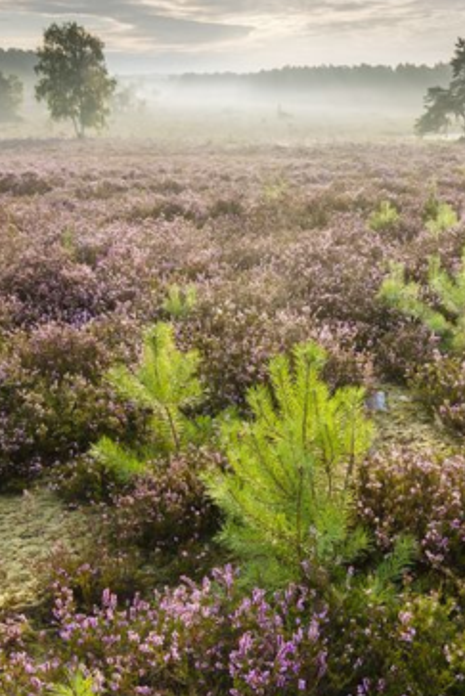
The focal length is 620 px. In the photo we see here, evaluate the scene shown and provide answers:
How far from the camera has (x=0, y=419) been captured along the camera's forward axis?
18.3 ft

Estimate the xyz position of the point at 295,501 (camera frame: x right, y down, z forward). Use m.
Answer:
(0.32, 0.78, 3.13)

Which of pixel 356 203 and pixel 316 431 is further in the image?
pixel 356 203

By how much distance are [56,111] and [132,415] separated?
260 ft

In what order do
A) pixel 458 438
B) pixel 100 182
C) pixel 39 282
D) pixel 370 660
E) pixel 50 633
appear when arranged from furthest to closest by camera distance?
pixel 100 182 → pixel 39 282 → pixel 458 438 → pixel 50 633 → pixel 370 660

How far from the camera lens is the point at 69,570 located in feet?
12.7

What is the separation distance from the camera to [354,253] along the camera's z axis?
10848 millimetres

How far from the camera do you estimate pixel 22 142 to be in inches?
2189

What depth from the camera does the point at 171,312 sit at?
8.09m

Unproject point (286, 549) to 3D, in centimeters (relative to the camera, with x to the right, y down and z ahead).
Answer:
(29, 110, 335)

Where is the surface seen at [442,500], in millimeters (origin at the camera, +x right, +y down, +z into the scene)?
(1430, 1031, 4103)

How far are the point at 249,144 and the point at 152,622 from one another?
5800cm

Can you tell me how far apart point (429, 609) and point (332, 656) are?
610 mm

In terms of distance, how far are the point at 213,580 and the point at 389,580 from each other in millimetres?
1074

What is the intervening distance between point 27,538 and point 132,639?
5.35 feet

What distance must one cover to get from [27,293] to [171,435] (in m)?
4.87

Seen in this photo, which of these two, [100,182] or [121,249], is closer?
[121,249]

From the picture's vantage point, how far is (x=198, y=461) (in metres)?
4.75

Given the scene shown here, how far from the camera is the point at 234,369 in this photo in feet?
20.9

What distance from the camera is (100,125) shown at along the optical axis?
264 feet

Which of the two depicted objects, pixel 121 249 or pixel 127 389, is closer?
pixel 127 389

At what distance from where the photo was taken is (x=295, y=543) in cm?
330

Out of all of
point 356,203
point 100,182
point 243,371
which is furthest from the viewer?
point 100,182
